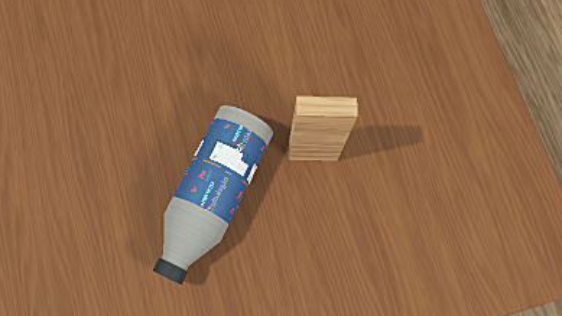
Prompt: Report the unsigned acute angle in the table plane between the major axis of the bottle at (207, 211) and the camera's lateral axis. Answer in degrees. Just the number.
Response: 65

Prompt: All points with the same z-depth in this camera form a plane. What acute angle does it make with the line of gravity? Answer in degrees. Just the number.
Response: 74

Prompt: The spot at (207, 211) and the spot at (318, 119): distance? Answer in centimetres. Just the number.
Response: 14

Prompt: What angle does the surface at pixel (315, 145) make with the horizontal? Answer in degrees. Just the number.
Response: 90

